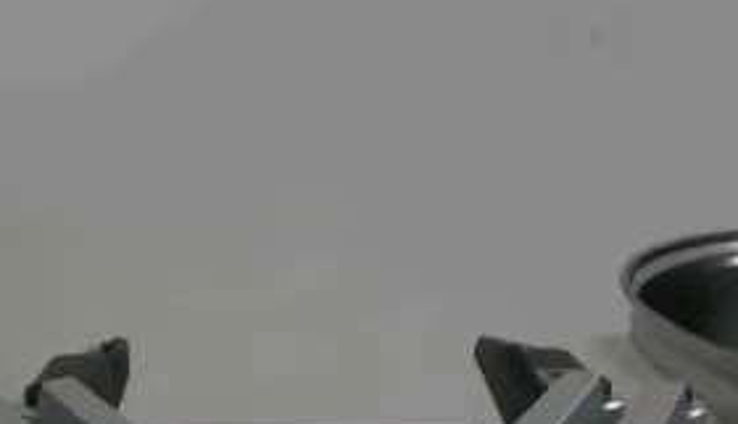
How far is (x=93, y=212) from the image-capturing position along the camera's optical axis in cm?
61.4

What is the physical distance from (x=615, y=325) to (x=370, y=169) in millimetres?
202

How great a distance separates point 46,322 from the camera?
63.0 cm

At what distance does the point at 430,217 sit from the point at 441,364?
0.354 ft

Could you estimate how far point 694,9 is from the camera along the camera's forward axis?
1.954ft

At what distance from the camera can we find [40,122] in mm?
601

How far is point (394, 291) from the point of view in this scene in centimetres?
62.9

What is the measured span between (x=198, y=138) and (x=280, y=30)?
3.77 inches

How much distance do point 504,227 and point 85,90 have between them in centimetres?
31.2

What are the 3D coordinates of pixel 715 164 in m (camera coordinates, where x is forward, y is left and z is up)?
(0.616, -0.231, 0.033)

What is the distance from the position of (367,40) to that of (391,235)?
5.41 inches

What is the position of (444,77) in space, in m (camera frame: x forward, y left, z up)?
(0.601, -0.050, 0.093)

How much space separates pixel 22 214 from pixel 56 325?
0.285 feet

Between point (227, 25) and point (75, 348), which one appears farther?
point (75, 348)

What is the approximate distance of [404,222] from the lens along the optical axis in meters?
0.620

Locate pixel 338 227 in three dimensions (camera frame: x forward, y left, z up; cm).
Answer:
(61.9, 2.3, -1.0)

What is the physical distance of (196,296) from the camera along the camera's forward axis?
628 mm

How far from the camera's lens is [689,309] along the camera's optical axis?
1.411 feet

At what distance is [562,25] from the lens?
0.596m
